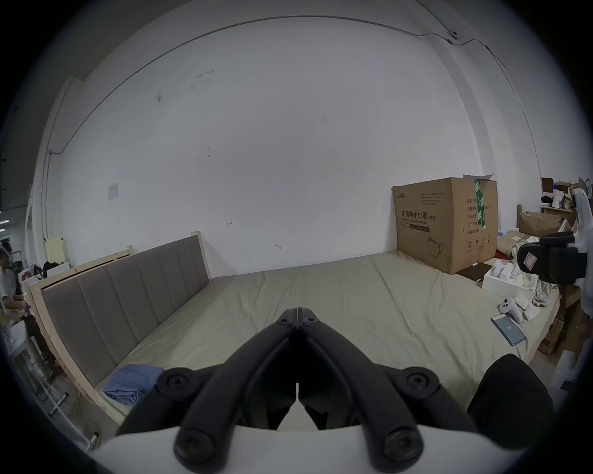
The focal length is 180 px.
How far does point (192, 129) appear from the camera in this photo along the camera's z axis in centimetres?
109.2

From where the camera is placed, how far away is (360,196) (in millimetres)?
1209

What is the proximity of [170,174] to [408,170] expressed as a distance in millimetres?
1943

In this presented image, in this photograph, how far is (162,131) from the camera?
1.070 metres

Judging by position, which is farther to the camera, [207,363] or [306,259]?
[306,259]

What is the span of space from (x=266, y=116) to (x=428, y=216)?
129.3 cm

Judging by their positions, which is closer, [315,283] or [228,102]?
[315,283]

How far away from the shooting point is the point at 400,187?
109.3 cm

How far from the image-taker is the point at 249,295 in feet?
2.899

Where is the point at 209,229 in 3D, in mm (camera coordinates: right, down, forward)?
(-657, -62, 1228)

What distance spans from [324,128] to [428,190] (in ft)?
2.719

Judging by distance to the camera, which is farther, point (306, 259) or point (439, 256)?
point (306, 259)

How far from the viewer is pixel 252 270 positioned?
1.281m

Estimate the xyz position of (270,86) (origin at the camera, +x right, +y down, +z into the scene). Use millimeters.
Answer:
(-211, -1210, 1058)

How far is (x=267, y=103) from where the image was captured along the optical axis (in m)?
1.085

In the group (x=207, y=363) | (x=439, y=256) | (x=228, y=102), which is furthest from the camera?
(x=228, y=102)

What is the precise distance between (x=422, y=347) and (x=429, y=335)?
5.9 centimetres

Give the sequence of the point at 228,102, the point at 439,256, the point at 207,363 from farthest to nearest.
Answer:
1. the point at 228,102
2. the point at 439,256
3. the point at 207,363

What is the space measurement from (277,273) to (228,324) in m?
0.576

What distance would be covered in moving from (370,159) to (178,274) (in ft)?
4.943

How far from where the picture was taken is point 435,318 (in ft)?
1.424

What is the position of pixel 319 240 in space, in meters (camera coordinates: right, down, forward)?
(0.166, 0.021, 1.255)

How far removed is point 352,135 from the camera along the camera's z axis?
3.711 feet
